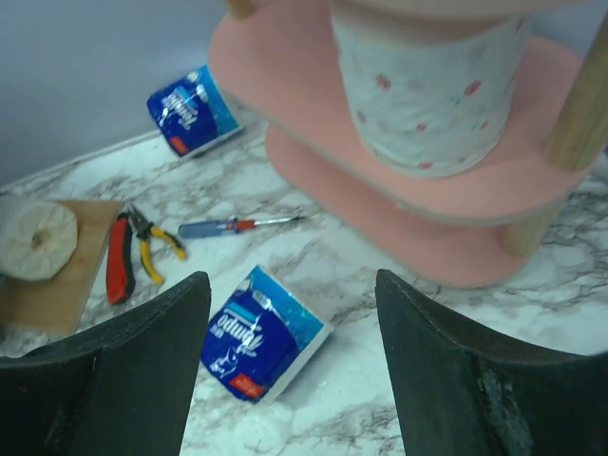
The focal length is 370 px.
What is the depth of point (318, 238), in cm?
49.8
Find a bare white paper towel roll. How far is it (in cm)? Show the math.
Position in the image: (39, 230)
Edges: (38, 199), (38, 279)
Apparent span = 279 − 199 = 80 px
True span ≈ 11.8 cm
Distance from the camera = focal length × true span ÷ apparent span = 370 × 11.8 ÷ 80 = 54.6 cm
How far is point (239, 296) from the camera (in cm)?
38.4
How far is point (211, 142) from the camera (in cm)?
57.5
